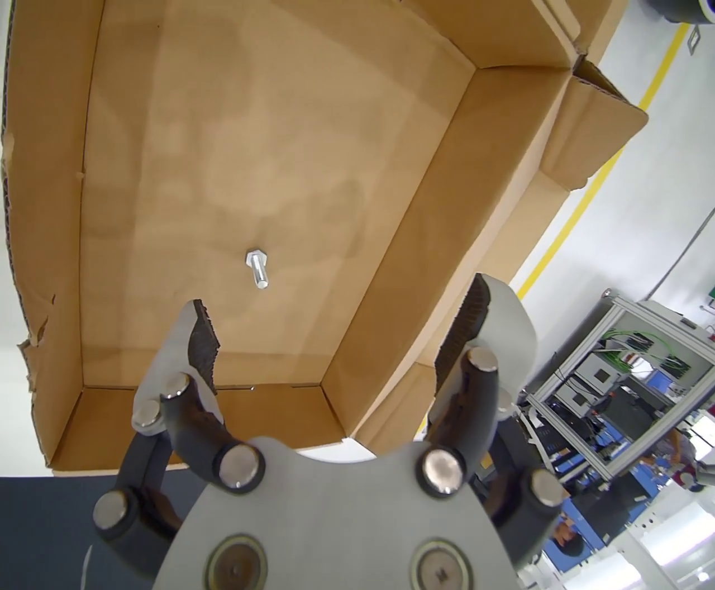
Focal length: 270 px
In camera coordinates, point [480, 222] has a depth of 16.8 centimeters.
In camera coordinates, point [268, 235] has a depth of 18.6 centimeters.
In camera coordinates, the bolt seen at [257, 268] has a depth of 18.8 centimeters.
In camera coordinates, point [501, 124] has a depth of 16.1 centimeters.
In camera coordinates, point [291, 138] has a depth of 16.0 centimeters.
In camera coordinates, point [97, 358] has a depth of 18.2 centimeters.
